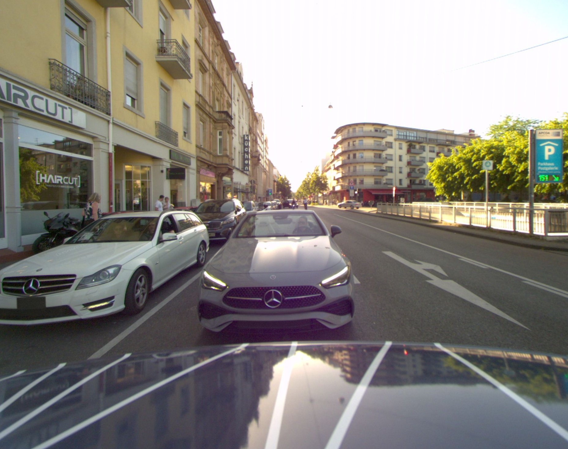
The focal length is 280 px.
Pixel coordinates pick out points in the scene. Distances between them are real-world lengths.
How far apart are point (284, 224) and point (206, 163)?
694 inches

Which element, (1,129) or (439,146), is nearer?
(1,129)

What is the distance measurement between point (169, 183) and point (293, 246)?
1294cm

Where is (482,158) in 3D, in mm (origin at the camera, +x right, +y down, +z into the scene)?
(20057, -6645, 26826)

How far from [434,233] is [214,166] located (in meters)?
16.8

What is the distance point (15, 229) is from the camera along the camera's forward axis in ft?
22.9

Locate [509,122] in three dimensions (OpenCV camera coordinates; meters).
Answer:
(33.03, -14.87, 38.27)

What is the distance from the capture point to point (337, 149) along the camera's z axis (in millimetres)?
73122

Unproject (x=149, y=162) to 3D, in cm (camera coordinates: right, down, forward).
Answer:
(-679, -314, 1416)

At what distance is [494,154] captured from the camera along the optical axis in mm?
25309

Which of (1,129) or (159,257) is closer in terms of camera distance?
(159,257)

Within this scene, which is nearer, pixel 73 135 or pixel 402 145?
pixel 73 135

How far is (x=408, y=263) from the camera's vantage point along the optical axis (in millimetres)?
7028

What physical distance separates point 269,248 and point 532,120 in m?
52.0

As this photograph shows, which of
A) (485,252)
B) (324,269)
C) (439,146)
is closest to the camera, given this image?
(324,269)

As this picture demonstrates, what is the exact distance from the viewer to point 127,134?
37.0 ft

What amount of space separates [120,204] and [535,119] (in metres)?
55.3

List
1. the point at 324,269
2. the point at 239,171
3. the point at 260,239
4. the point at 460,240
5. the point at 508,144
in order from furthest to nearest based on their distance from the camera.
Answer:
the point at 239,171, the point at 508,144, the point at 460,240, the point at 260,239, the point at 324,269

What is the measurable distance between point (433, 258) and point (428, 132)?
6973 centimetres

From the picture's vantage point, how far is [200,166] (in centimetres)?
1981

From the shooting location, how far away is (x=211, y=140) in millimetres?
22124

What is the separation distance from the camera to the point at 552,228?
912 centimetres

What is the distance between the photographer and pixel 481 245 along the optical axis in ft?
32.9
